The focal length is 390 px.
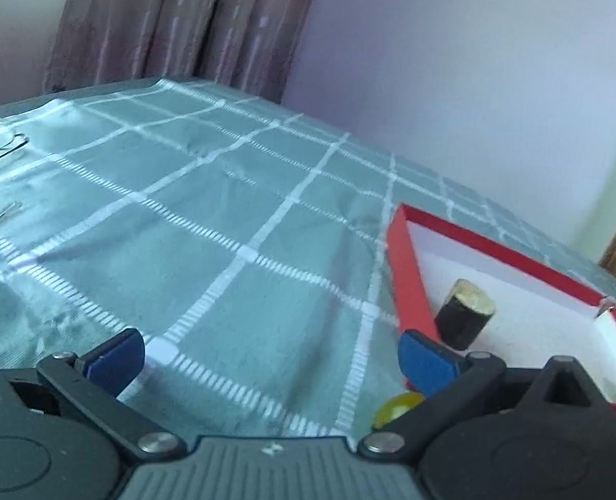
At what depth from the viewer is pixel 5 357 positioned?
4.45 inches

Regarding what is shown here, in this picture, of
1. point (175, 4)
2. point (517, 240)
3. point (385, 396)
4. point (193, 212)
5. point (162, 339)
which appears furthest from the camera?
point (175, 4)

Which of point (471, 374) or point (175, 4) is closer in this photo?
point (471, 374)

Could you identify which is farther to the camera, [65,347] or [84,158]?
[84,158]

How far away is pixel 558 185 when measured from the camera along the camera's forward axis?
0.988 metres

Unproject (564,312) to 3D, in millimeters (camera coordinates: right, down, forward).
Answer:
(289, 71, 360)

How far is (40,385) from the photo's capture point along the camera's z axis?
75mm

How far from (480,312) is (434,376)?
0.134 metres

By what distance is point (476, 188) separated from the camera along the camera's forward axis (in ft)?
3.672

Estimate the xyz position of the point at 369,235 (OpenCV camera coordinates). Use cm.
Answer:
(5.4, -1.3, 33.7)

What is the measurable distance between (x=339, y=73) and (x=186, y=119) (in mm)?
925

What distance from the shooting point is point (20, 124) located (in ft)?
0.906

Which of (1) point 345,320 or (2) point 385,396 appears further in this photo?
(1) point 345,320

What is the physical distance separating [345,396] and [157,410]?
9.0 centimetres

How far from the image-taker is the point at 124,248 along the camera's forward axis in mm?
205

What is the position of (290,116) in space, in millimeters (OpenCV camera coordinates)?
(-27, -224, 622)

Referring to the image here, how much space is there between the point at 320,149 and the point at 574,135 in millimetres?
913

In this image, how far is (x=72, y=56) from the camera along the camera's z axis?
0.610 meters

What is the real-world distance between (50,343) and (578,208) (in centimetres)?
128.0

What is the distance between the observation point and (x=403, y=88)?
3.682ft

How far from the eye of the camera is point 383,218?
0.384 metres

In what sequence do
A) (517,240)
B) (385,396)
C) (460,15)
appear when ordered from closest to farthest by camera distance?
(385,396) < (517,240) < (460,15)

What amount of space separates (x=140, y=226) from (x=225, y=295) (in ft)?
0.246
